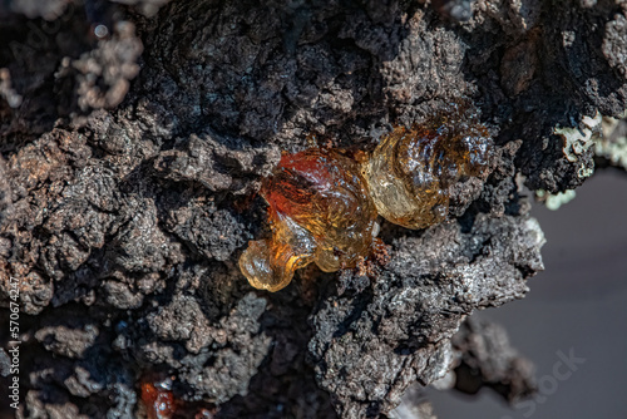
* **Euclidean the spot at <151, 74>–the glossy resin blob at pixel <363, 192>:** 0.038 m
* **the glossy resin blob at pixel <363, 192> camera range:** 0.147 m
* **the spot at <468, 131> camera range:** 0.146 m
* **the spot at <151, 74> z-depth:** 0.139 m
